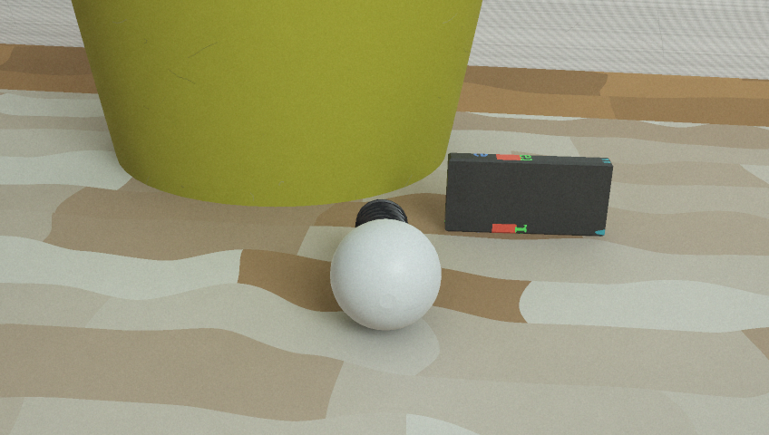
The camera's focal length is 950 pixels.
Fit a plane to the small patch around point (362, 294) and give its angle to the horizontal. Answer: 87°
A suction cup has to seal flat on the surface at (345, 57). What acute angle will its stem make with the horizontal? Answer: 10°
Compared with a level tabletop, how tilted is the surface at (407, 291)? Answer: 81°
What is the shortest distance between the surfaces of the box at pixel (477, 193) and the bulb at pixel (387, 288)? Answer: 3.1 cm
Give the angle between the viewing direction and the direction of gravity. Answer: 66°
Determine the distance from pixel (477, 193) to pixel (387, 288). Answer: 8.5 cm
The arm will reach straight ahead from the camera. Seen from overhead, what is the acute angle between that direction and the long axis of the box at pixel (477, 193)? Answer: 89°
